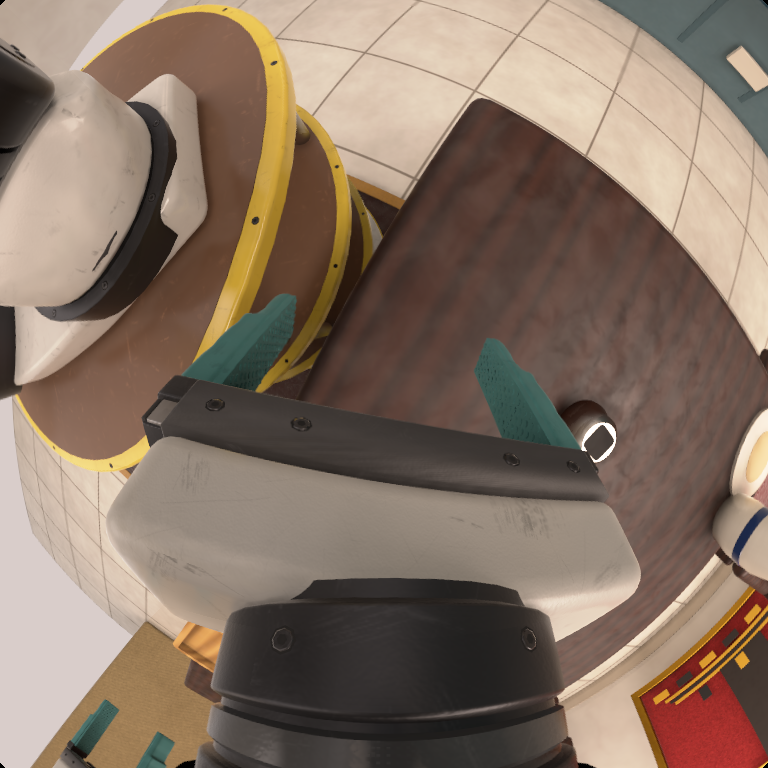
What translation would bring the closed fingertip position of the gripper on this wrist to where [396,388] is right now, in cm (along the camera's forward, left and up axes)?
(15.3, -1.0, -3.3)

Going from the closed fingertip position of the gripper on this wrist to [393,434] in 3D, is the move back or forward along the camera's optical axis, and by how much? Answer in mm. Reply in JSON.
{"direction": "back", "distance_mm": 110}

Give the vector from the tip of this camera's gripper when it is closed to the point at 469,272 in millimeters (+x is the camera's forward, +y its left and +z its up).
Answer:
(122, -82, 83)

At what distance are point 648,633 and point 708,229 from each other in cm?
269.7

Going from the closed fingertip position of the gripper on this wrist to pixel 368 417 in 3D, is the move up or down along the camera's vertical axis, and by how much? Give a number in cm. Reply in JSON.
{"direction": "down", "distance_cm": 3.6}

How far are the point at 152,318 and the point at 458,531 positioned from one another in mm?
258

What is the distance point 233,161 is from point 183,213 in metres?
0.056

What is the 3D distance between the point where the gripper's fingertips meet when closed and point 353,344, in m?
0.153

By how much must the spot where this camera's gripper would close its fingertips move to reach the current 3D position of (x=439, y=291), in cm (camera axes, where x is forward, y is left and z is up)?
(12.9, -5.2, 6.4)

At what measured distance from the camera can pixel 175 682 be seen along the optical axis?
1427 millimetres

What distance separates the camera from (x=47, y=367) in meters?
0.190

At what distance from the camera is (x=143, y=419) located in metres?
0.070

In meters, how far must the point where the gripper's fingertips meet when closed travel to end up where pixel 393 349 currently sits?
0.146

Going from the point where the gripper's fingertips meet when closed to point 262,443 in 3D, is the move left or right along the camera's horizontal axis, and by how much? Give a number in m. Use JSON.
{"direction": "left", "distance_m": 0.028}

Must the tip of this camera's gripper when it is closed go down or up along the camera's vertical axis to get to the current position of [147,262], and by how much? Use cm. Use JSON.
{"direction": "up", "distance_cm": 4.8}

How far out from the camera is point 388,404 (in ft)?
1.119

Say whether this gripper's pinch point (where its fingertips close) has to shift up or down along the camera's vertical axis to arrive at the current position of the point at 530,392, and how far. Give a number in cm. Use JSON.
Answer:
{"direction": "down", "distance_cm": 3.2}

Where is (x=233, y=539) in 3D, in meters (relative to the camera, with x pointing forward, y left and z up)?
(0.042, 0.023, -0.023)

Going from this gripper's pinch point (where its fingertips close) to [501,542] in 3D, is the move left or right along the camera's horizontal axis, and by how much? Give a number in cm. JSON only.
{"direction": "right", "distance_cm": 1.8}

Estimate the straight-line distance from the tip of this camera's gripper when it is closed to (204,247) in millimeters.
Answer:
146
